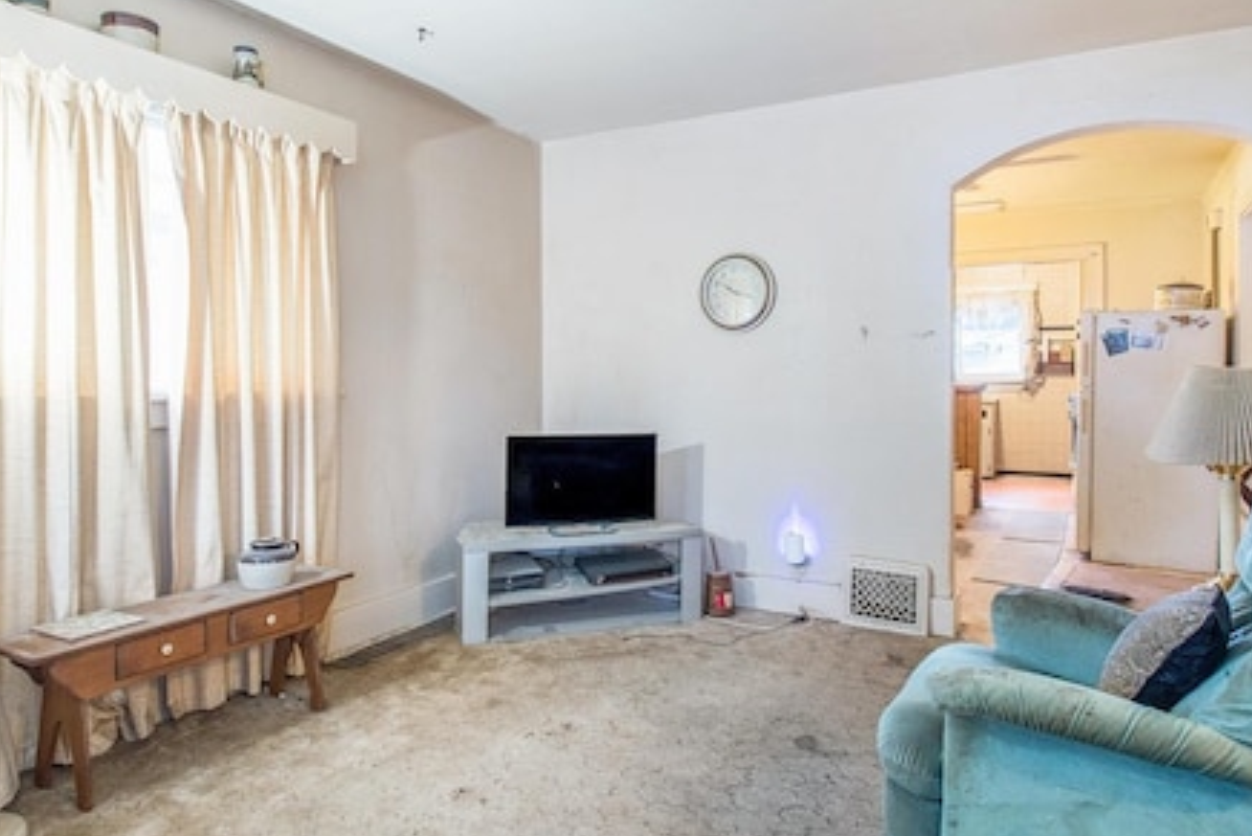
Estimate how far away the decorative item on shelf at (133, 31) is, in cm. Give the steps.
Edges: (100, 18), (159, 38)
True span ≈ 19.5 cm
Span in the image = √((159 - 100)² + (38 - 18)²) = 62 px
Focal length ≈ 810 px
Depth = focal length × true span / span in the image = 810 × 19.5 / 62 = 254.8 cm
